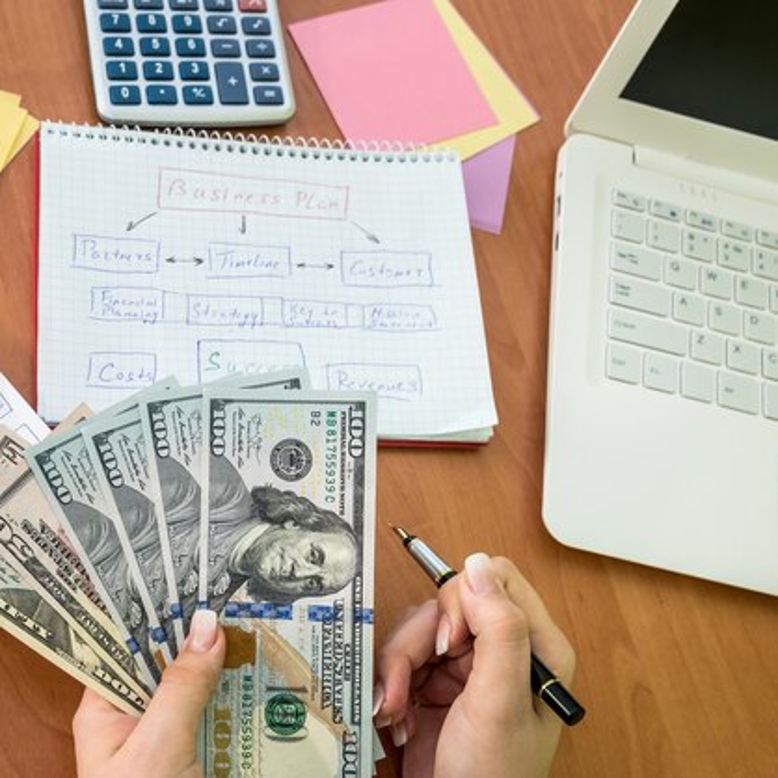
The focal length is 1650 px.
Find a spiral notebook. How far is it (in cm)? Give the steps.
Position in the image: (261, 272)
Edges: (41, 239), (481, 309)
Apparent size = √((481 − 41)² + (309 − 239)²) = 446 px
Real size ≈ 20.7 cm
Distance from the camera = focal length × real size ÷ apparent size = 1650 × 20.7 ÷ 446 = 76.6 cm
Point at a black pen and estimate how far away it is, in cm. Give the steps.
Position in the image: (536, 665)
Edges: (397, 527), (579, 721)
Apparent size = √((579 − 397)² + (721 − 527)²) = 266 px
Real size ≈ 10.8 cm
Distance from the camera = focal length × real size ÷ apparent size = 1650 × 10.8 ÷ 266 = 67.0 cm
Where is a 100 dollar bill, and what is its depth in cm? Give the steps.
Position in the image: (97, 538)
Edges: (56, 434), (157, 680)
Apparent size = √((157 − 56)² + (680 − 434)²) = 266 px
Real size ≈ 10.8 cm
Distance from the camera = focal length × real size ÷ apparent size = 1650 × 10.8 ÷ 266 = 67.0 cm
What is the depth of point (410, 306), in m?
0.776
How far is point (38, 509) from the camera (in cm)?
68.6
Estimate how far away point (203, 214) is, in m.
0.776
